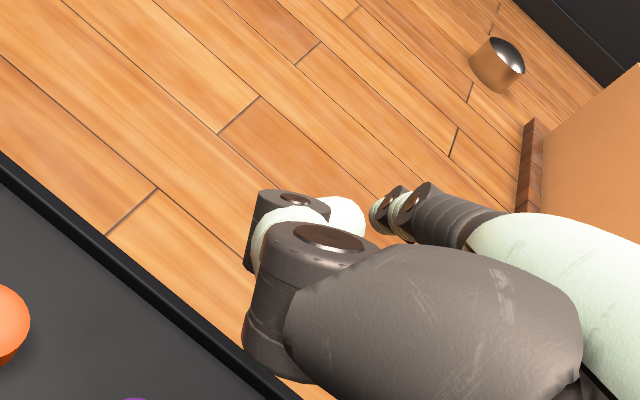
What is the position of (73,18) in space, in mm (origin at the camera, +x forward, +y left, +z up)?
(527, 214, 158)

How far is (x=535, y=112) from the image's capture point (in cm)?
117.3

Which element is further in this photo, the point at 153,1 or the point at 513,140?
the point at 513,140

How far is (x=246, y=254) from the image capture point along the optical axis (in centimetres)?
13.4

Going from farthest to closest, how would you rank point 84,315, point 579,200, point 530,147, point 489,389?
point 530,147 → point 579,200 → point 84,315 → point 489,389

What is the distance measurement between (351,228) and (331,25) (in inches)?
29.11

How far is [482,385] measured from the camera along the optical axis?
0.072 metres

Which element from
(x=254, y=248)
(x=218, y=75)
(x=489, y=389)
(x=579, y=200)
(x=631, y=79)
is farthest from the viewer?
(x=631, y=79)

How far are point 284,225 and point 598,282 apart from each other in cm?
4.9

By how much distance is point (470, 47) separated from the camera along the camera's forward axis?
1.170 metres

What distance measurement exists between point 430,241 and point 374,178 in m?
0.523

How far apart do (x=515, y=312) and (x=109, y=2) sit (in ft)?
1.897

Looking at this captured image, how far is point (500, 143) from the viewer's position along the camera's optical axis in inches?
37.92

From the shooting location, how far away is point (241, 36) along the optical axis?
2.227ft

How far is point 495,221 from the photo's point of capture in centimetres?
11.6

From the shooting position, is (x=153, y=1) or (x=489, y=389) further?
(x=153, y=1)

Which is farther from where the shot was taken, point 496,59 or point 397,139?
point 496,59

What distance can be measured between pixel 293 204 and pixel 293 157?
18.64 inches

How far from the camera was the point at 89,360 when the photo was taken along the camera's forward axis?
1.029ft

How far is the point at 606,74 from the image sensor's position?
1.668 metres

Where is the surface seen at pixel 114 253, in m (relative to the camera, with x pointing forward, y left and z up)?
(0.347, 0.118, -0.031)

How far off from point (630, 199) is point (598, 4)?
1.240 metres

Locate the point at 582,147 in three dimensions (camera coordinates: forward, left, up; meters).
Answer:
(0.853, -0.369, 0.074)
